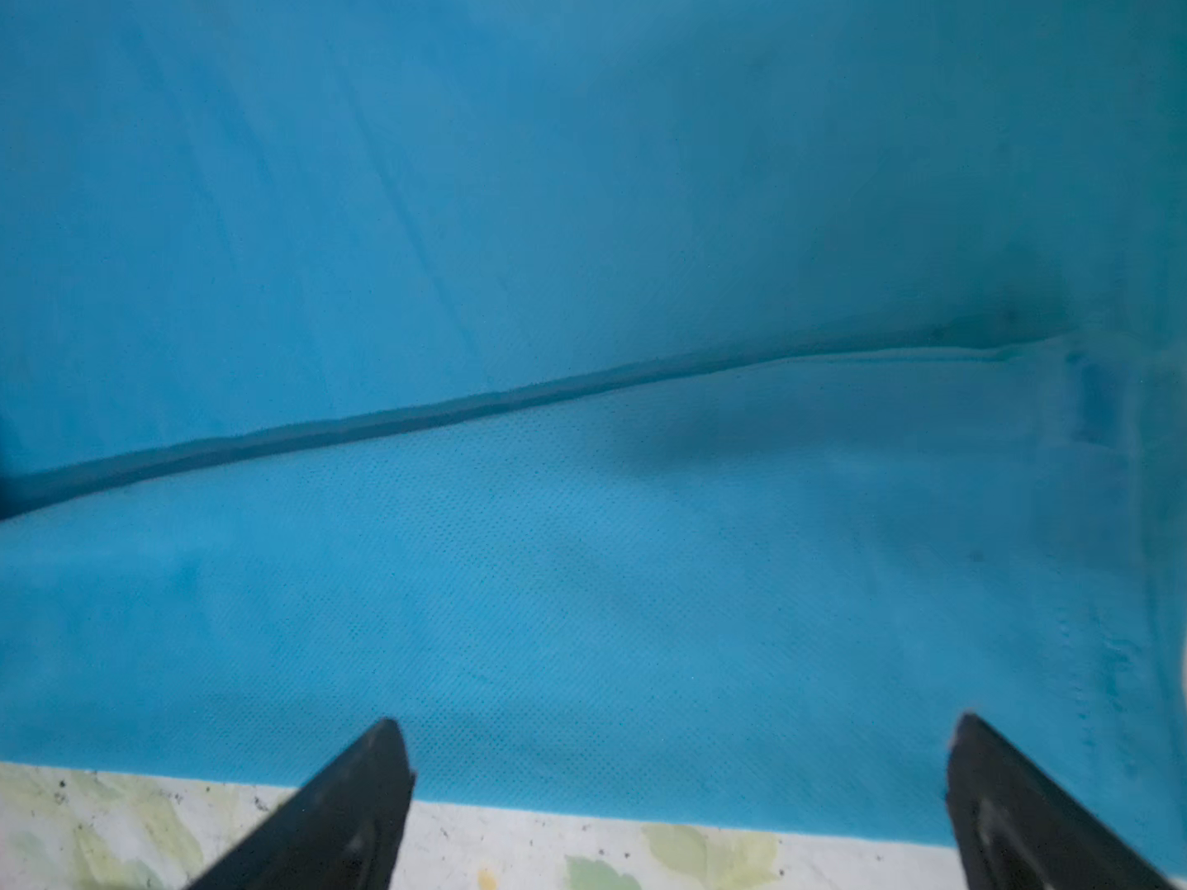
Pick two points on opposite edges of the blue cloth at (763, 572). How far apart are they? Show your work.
Actual span ≈ 33.2 cm
Endpoints: (54, 506), (1172, 611)
Apparent span = sqrt((1172 - 54)^2 + (611 - 506)^2) = 1123 px
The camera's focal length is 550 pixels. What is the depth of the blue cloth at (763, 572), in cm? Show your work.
Distance = focal length * actual span / apparent span = 550 * 33.2 / 1123 = 16.3 cm
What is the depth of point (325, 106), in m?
0.152
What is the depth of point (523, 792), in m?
0.171
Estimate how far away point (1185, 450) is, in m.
0.124
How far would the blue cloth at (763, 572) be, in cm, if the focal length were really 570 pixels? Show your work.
Distance = focal length * actual span / apparent span = 570 * 33.2 / 1123 = 16.9 cm
